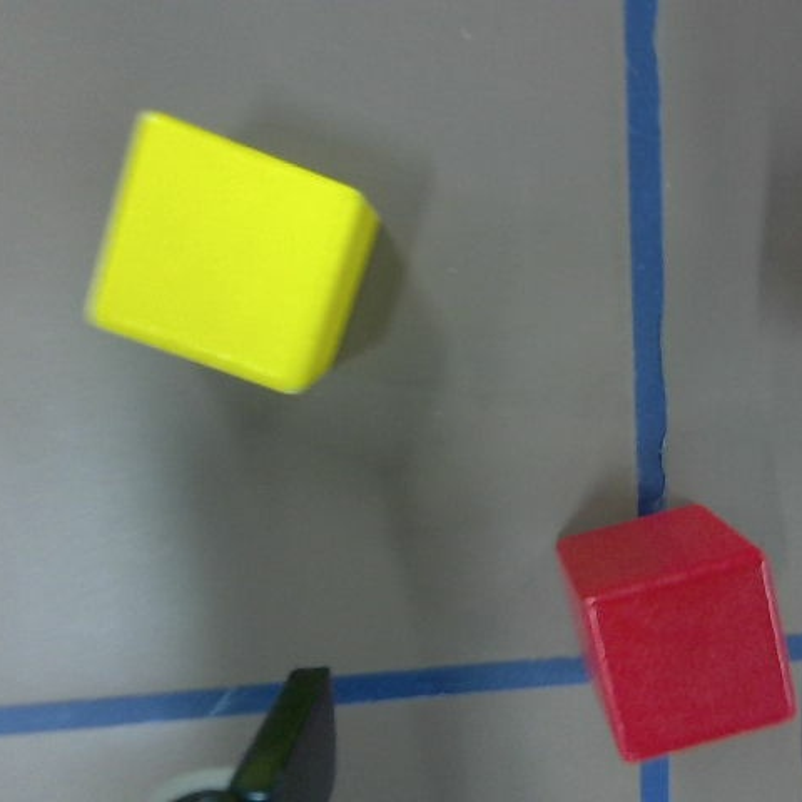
Confirm or deny: the red block is wider than 2.4 centimeters. Yes or no? yes
How far off is the red block from whoever took this picture, in cm? 19.5 centimeters
